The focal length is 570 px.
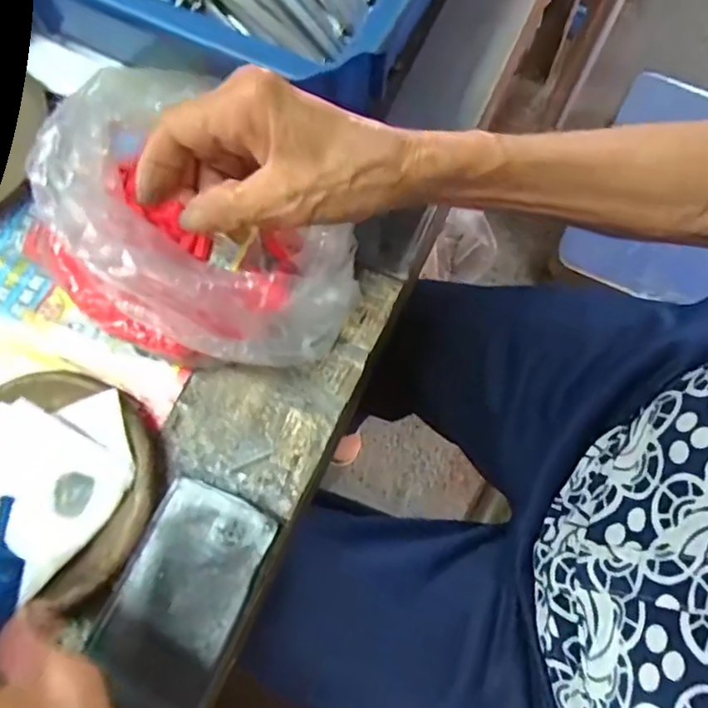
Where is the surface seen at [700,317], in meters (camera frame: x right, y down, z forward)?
(0.237, -0.025, 0.394)

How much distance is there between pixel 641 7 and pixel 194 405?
142.6cm

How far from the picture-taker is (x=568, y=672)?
296mm

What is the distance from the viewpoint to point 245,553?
0.270m

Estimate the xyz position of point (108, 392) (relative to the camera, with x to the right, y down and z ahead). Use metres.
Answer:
(-0.120, 0.019, 0.281)

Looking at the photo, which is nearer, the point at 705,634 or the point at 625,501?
the point at 705,634

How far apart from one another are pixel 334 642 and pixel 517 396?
0.753 feet

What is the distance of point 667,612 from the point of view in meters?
0.237

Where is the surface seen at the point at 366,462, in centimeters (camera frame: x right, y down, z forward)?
(2.0, 17.9, 94.6)

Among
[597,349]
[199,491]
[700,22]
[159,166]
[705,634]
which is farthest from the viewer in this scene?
[700,22]

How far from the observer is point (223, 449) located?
296mm

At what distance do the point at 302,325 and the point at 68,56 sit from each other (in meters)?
0.260

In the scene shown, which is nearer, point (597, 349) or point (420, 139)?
point (420, 139)

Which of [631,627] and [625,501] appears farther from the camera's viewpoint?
[625,501]

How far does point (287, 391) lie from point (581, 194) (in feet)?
0.574

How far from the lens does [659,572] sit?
0.248 meters

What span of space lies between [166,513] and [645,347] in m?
0.330

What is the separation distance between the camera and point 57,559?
267 mm

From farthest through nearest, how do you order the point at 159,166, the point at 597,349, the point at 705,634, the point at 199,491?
the point at 597,349, the point at 199,491, the point at 159,166, the point at 705,634

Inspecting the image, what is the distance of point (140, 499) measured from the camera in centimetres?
27.5

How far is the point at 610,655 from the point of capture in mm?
261

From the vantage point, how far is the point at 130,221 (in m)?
0.260

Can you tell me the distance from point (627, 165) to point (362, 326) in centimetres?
14.9
